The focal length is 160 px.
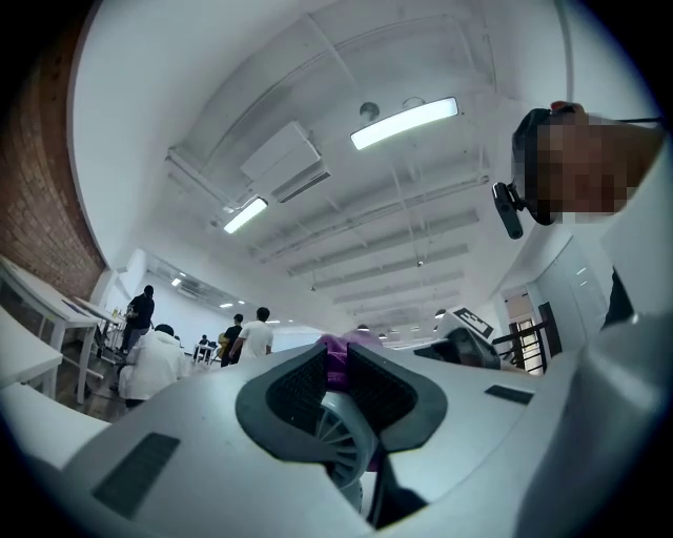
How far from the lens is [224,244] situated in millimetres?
3351

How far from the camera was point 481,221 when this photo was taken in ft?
9.279

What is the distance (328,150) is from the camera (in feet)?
6.290

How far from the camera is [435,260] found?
12.502 feet

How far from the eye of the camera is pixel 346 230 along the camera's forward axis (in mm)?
3138

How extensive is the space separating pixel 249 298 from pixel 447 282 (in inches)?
232.56

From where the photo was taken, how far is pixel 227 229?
242.5cm

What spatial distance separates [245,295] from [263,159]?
3259 millimetres

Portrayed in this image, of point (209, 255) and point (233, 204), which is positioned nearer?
point (233, 204)

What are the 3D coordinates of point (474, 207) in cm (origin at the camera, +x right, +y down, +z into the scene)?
(291.3, -127.7, 259.6)

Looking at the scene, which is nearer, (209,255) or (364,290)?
(209,255)

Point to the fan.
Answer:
[344,447]

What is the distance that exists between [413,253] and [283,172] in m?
3.560

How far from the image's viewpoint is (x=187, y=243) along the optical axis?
103.46 inches

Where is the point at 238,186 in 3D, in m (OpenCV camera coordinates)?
(-1.598, -1.353, 2.228)

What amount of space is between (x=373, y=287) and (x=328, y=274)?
1.619 m

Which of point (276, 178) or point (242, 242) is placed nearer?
point (276, 178)

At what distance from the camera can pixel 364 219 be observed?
2905 mm
